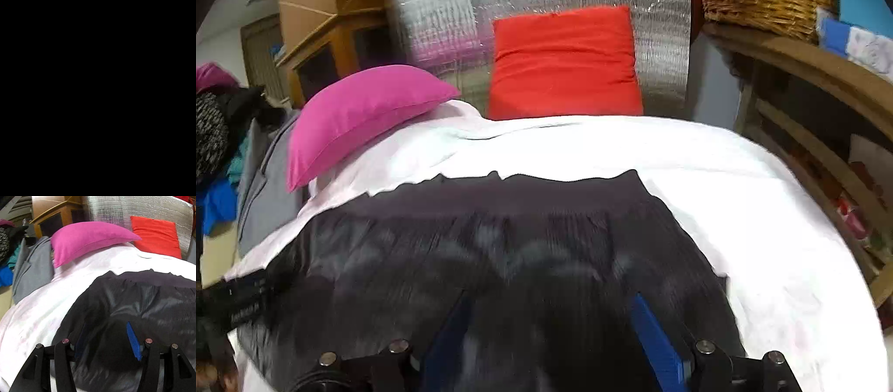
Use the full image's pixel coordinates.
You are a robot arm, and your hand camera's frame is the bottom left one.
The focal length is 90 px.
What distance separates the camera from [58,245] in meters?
0.297

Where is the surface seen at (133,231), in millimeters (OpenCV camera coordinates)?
(261, -494, 572)

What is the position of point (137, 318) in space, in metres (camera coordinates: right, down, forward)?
(0.075, 0.046, 0.160)

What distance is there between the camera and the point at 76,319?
0.530 ft

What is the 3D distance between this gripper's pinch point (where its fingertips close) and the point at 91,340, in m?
0.041

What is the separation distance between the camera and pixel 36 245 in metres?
0.427

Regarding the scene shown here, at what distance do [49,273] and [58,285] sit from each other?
115mm

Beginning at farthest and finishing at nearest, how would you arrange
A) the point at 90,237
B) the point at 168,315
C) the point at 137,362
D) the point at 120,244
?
the point at 120,244
the point at 90,237
the point at 168,315
the point at 137,362

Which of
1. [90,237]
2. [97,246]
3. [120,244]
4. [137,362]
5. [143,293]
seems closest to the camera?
[137,362]

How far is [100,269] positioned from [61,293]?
0.195 m

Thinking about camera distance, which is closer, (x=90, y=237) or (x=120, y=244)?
(x=90, y=237)

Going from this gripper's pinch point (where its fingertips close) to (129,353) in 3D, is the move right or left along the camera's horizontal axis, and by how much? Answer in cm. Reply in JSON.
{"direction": "right", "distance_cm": 3.3}

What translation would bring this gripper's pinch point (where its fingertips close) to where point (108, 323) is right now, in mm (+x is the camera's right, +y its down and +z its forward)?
(8, 9, 31)

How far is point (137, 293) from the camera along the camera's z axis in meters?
0.187

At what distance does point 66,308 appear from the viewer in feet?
0.817

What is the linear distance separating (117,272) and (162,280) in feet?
0.582

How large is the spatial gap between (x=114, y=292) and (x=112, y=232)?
0.270 metres

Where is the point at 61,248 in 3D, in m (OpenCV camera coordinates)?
(-0.135, -0.168, 0.292)

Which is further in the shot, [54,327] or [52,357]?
[54,327]

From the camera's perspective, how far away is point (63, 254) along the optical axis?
0.297m

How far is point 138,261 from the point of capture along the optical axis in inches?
15.57

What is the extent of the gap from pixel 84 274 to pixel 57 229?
60.3cm

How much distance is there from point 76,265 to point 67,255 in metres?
0.109

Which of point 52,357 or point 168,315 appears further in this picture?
point 168,315

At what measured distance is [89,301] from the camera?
0.190 m

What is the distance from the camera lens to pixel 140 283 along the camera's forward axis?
21.2 centimetres

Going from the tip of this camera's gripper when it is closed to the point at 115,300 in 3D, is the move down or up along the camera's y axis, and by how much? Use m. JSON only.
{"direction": "up", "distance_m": 0.029}
